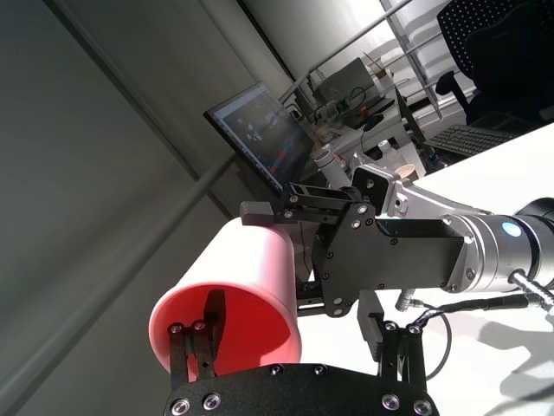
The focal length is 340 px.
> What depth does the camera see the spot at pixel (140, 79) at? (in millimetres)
1374 millimetres.
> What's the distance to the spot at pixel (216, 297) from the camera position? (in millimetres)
172 millimetres.
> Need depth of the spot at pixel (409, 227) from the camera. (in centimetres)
22.7 centimetres.
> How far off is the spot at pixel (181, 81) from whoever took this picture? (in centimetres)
162.3 centimetres.
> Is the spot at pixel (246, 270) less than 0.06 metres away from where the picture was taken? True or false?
False.
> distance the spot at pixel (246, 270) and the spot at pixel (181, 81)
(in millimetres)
1667 millimetres.
